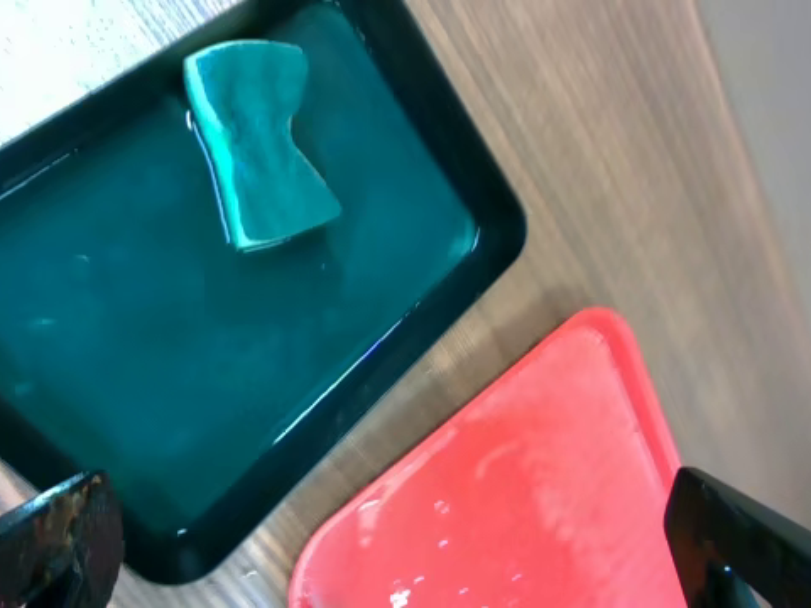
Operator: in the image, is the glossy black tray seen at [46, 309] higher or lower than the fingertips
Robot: Higher
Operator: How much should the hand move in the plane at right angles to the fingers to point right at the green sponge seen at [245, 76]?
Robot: 6.5 centimeters left, then 5.7 centimeters up
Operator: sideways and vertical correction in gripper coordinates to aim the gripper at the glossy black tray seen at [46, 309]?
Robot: 15.3 centimeters left, then 3.5 centimeters down
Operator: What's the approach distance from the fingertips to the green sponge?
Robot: Approximately 19.1 centimeters
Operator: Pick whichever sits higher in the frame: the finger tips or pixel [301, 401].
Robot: Pixel [301, 401]
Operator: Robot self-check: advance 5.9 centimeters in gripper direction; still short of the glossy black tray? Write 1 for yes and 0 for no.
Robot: 1
